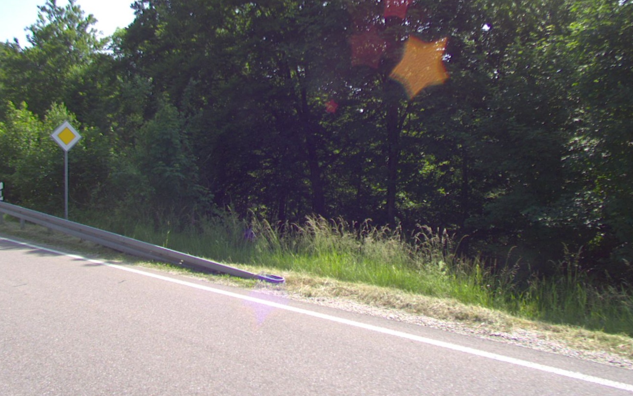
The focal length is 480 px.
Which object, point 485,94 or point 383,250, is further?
point 383,250

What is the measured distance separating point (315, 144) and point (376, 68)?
7765 mm

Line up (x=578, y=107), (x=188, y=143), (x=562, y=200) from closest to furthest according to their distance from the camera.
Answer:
(x=562, y=200) → (x=578, y=107) → (x=188, y=143)

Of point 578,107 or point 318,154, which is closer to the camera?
point 578,107

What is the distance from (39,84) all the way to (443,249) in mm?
46108

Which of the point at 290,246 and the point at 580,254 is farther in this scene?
the point at 290,246

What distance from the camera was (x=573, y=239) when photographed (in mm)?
13550

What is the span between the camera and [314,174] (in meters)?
31.0

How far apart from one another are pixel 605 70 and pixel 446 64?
4.80m

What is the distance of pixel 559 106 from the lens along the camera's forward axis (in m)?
13.2

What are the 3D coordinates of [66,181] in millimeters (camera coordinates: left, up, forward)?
(9528, 583, 17854)

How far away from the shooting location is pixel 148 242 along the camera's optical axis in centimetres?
1176

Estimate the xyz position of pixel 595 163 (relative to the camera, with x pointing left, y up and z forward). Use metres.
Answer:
(-6.04, 0.75, 10.89)

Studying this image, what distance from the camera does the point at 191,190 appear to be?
1441 cm

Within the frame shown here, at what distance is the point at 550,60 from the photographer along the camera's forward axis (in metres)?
13.0

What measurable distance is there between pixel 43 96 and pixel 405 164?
4618 cm

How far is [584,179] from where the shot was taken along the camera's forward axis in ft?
42.6

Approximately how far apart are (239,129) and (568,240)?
460 inches

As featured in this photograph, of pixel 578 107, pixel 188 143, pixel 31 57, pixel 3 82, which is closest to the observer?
pixel 578 107

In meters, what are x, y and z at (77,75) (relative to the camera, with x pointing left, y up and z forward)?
(25.15, 12.48, 48.70)

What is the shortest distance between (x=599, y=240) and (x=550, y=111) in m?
3.82

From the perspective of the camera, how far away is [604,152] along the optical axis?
1133 cm

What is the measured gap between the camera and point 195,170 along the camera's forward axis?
15.9m
